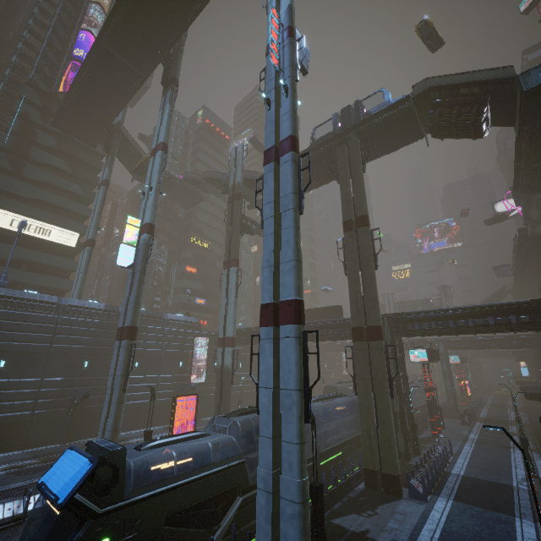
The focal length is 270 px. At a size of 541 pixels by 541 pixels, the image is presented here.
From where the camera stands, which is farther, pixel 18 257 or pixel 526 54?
pixel 526 54

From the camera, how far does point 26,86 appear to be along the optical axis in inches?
1563

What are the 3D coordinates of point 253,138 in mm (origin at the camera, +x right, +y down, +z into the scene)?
(-3345, -25538, 52219)

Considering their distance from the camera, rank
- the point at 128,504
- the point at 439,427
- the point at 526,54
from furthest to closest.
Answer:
the point at 526,54, the point at 439,427, the point at 128,504

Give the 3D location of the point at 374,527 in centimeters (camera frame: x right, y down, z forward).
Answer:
(514, 1263, 1331)

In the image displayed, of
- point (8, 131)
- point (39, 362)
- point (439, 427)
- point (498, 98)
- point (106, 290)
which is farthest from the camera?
point (106, 290)

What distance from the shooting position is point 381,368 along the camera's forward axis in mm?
18438

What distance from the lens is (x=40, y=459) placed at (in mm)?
21938

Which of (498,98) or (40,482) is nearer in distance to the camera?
(40,482)

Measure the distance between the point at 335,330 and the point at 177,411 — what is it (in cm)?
2304

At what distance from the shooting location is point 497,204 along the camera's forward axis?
77312mm

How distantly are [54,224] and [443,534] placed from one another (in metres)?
50.5

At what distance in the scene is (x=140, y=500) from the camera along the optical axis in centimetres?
914

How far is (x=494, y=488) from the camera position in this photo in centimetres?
1767

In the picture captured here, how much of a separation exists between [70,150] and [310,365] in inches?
2405

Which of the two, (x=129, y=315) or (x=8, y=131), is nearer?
(x=129, y=315)

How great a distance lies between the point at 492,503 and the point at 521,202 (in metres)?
34.1

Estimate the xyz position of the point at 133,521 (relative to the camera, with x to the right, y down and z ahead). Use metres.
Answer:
(-4.53, 8.26, 8.91)

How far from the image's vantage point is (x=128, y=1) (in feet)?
88.2

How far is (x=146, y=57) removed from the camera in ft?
104

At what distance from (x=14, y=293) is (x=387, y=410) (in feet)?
112

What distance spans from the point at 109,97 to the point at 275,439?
4520 cm

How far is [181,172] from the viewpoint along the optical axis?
60.4 meters
